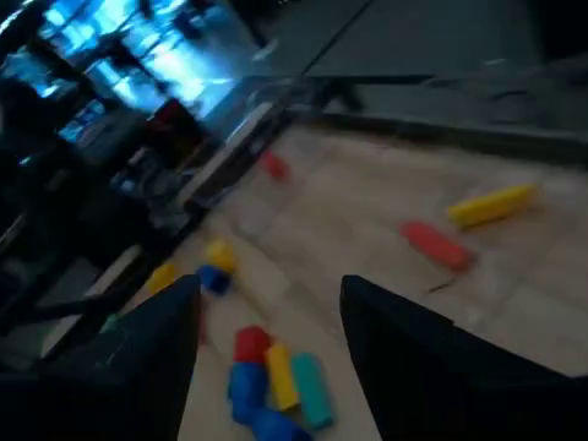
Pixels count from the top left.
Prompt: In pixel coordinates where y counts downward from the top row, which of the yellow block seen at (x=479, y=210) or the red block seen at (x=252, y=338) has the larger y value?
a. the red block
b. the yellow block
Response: a.

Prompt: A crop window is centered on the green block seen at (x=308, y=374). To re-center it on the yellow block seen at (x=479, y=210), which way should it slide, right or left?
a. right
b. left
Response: a.

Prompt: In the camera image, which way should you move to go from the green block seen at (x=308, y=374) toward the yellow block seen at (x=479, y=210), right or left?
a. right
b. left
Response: a.

